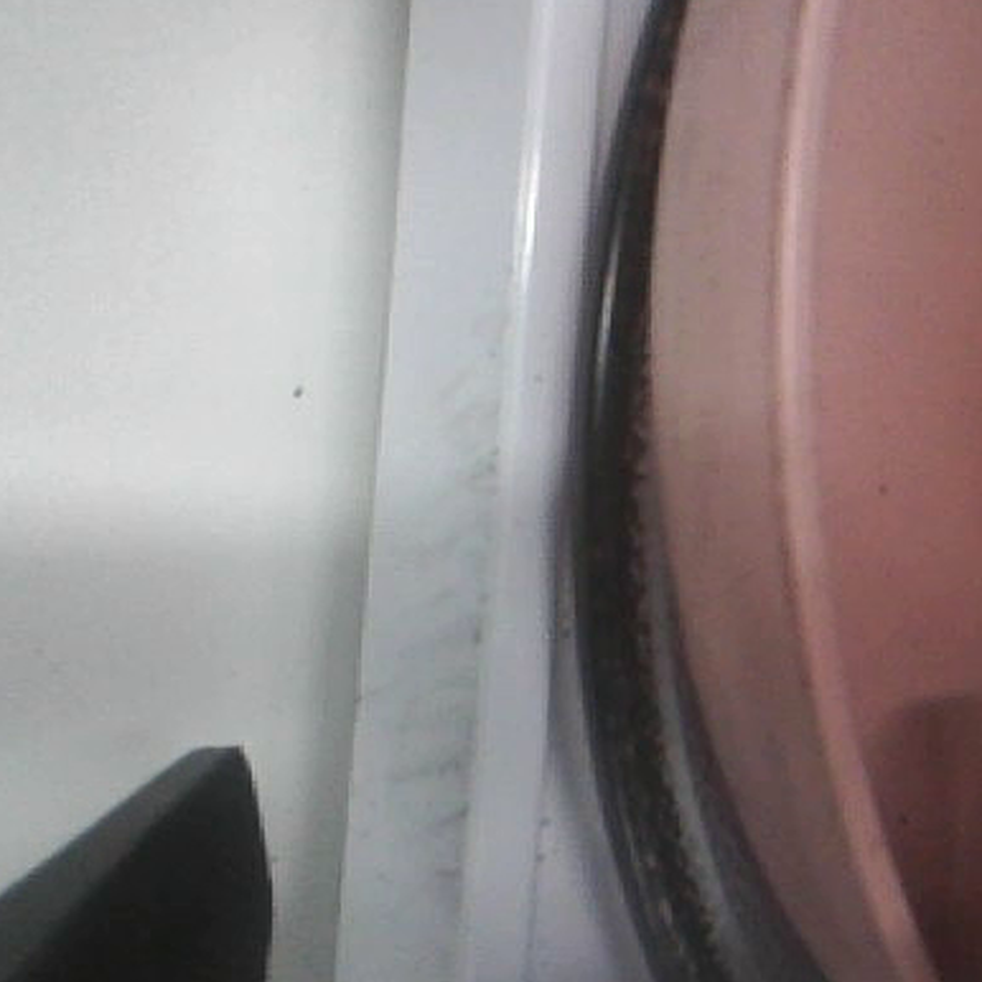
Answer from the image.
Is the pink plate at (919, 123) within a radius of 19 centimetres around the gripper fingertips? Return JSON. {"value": true}
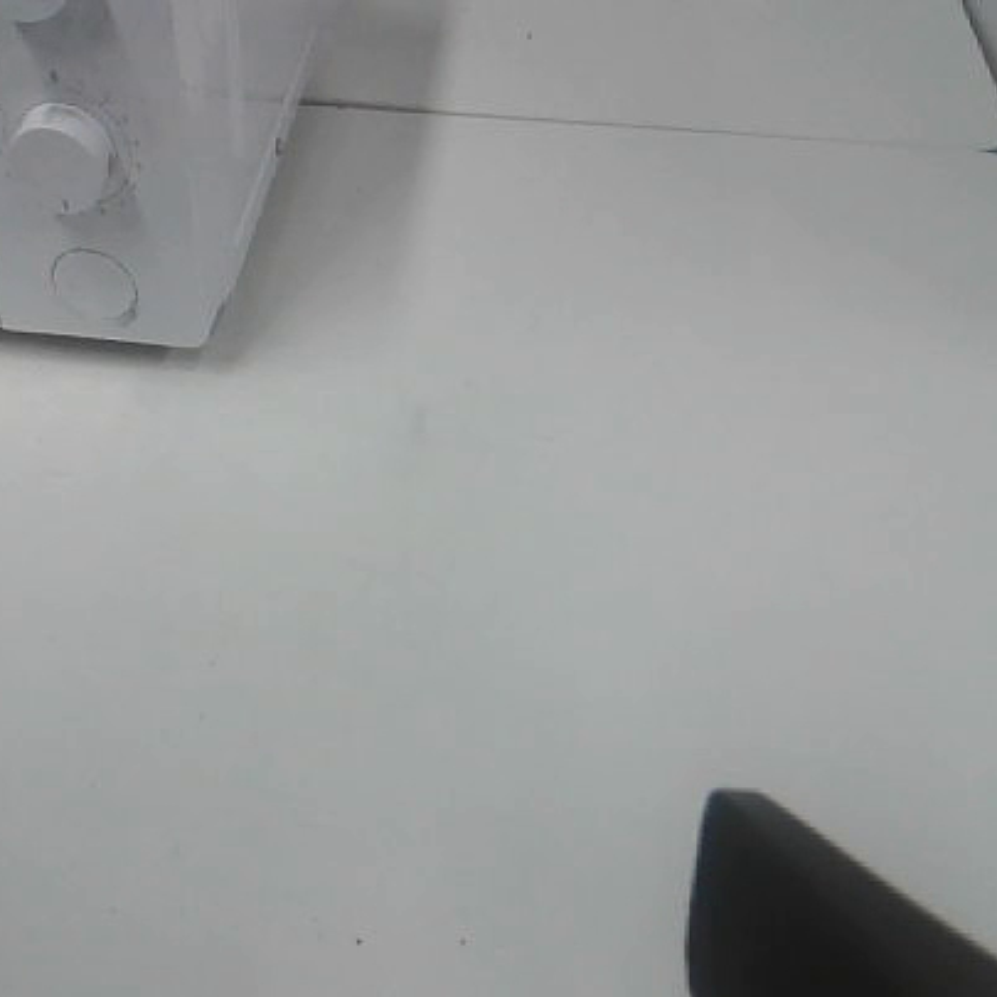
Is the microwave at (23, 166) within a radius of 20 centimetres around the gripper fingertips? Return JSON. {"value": false}
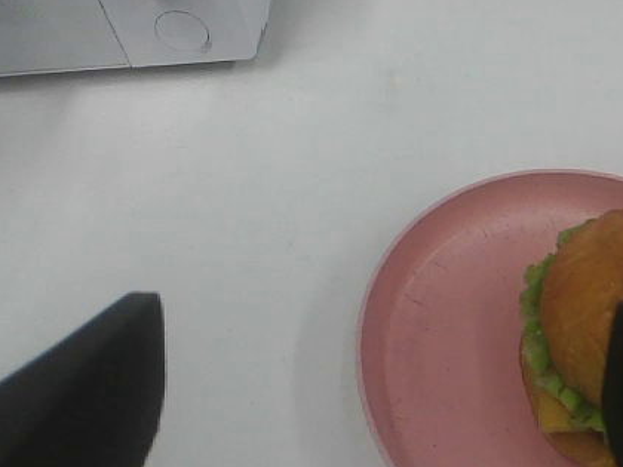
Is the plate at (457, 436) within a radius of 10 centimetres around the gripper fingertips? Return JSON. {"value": false}
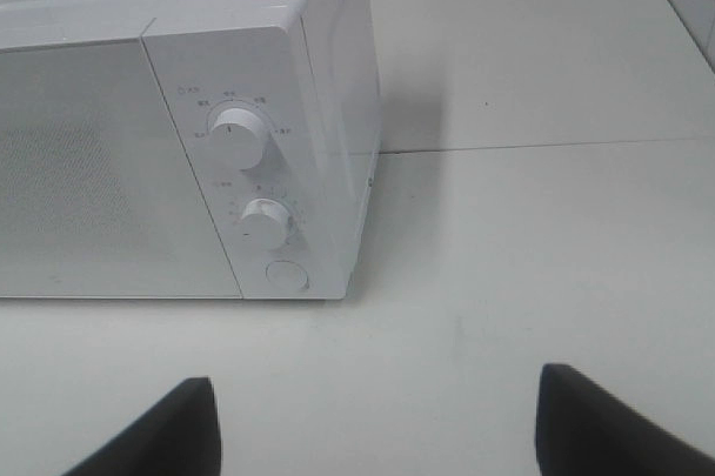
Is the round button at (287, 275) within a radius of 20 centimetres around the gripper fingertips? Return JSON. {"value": false}
